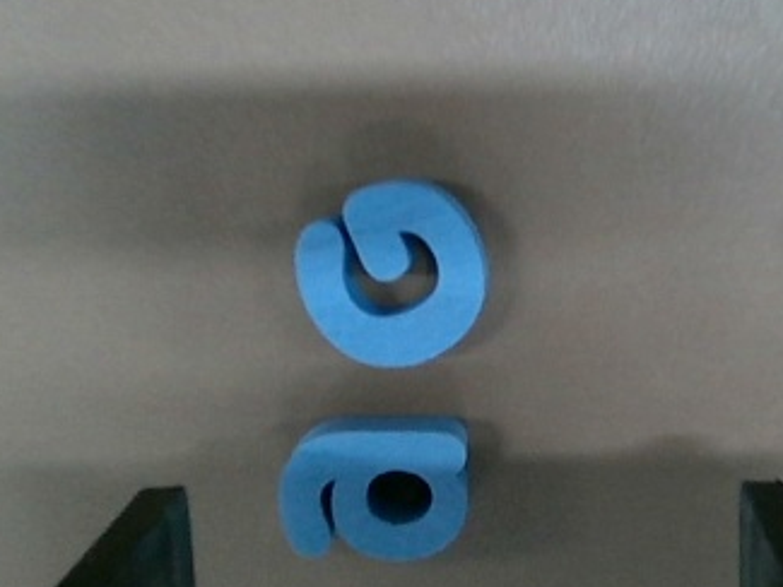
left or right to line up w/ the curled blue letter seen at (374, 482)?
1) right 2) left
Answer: 2) left
